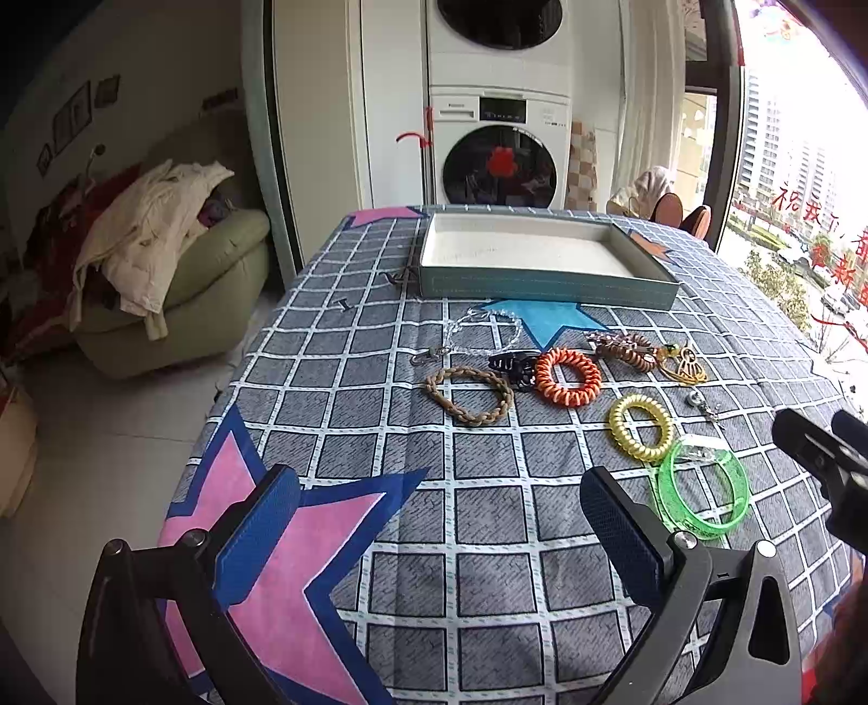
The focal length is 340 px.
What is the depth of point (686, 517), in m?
0.14
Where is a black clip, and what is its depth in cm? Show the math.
Location: (514, 365)
Endpoints: (489, 367), (534, 372)
Span in pixels = sqrt((534 - 489)^2 + (372 - 367)^2) = 45 px
Actual span: about 3.4 cm
Depth = focal length * actual span / span in pixels = 340 * 3.4 / 45 = 25.7 cm
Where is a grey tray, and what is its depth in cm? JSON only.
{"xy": [474, 255], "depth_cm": 40.2}
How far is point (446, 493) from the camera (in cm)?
17.9
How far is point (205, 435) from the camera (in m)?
0.21
